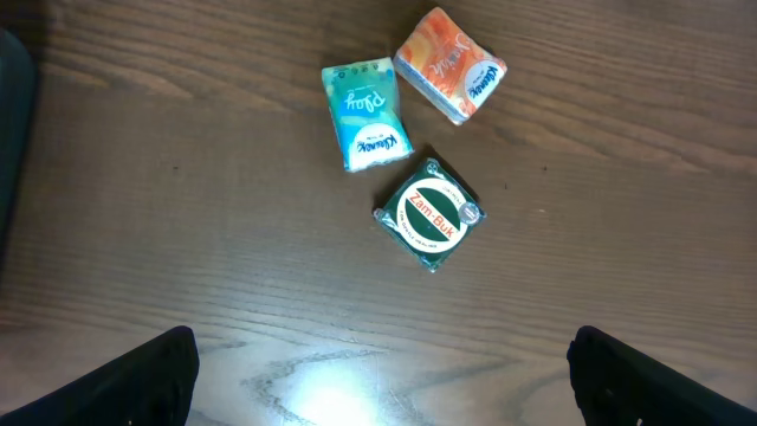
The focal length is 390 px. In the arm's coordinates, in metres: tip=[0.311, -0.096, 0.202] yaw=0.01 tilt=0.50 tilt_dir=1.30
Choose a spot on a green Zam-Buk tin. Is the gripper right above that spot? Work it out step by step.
Green Zam-Buk tin: at (429, 217)
Spot straight below the gripper: (341, 261)
Error right in the image ≈ 0.065 m
Error up in the image ≈ 0.035 m
Image right, in the arm's axes = (cos(yaw), sin(yaw)) = (cos(0.01), sin(0.01)) = (1.000, 0.010)
Image up, in the arm's axes = (-sin(yaw), cos(yaw)) = (-0.010, 1.000)
Move = error right · image right + error up · image up = 0.065 · (1.000, 0.010) + 0.035 · (-0.010, 1.000) = (0.065, 0.036) m
Goal = tip + move = (0.311, -0.096) + (0.065, 0.036) = (0.376, -0.060) m
Distance to move = √(0.065² + 0.036²) = 0.074 m
Lined up (within 0.02 m)? 0.074 ≥ 0.02, so no
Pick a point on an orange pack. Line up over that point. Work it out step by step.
Orange pack: at (455, 72)
Spot straight below the gripper: (341, 261)
Error right in the image ≈ 0.081 m
Error up in the image ≈ 0.143 m
Image right, in the arm's axes = (cos(yaw), sin(yaw)) = (cos(0.01), sin(0.01)) = (1.000, 0.010)
Image up, in the arm's axes = (-sin(yaw), cos(yaw)) = (-0.010, 1.000)
Move = error right · image right + error up · image up = 0.081 · (1.000, 0.010) + 0.143 · (-0.010, 1.000) = (0.080, 0.144) m
Goal = tip + move = (0.311, -0.096) + (0.080, 0.144) = (0.391, 0.048) m
Distance to move = √(0.080² + 0.144²) = 0.165 m
Lined up to begin with (within 0.02 m)? 0.165 ≥ 0.02, so no
